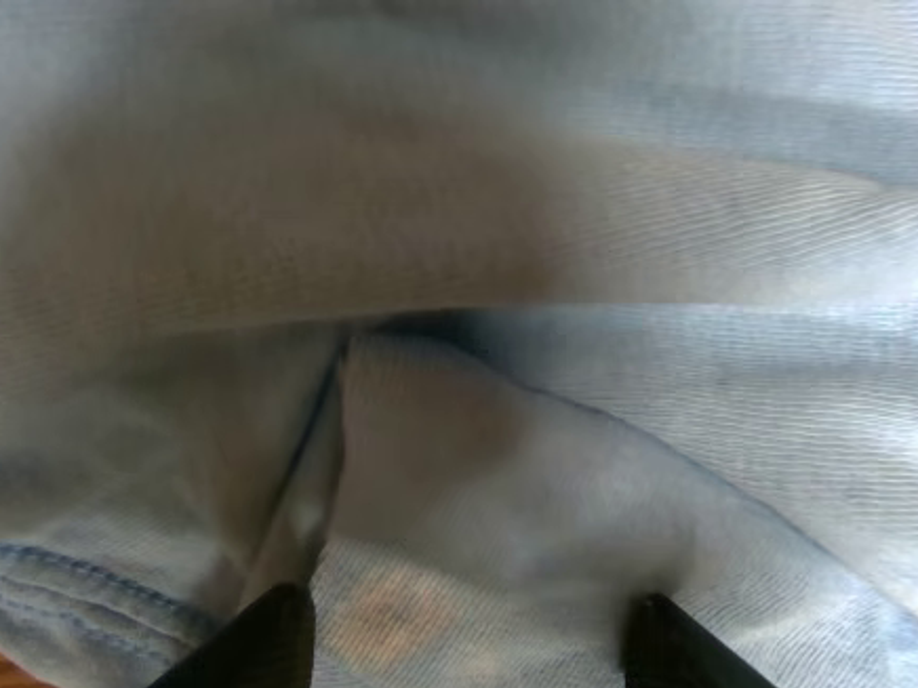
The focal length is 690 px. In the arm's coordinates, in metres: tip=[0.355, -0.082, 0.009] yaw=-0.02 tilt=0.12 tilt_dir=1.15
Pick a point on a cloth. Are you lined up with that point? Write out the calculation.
Cloth: at (495, 312)
Where the gripper would land: (467, 611)
Gap right in the picture ≈ 0.003 m
Gap up in the picture ≈ 0.042 m
Picture right, in the arm's axes = (cos(yaw), sin(yaw)) = (cos(-0.02), sin(-0.02)) = (1.000, -0.020)
Picture up, in the arm's axes = (-sin(yaw), cos(yaw)) = (0.020, 1.000)
Move = gap right * picture right + gap up * picture up = 0.003 * (1.000, -0.020) + 0.042 * (0.020, 1.000) = (0.004, 0.042) m
Goal = tip + move = (0.355, -0.082) + (0.004, 0.042) = (0.359, -0.040) m
Distance to move = sqrt(0.004^2 + 0.042^2) = 0.042 m
Lined up (within 0.02 m)? 0.042 >= 0.02, so no
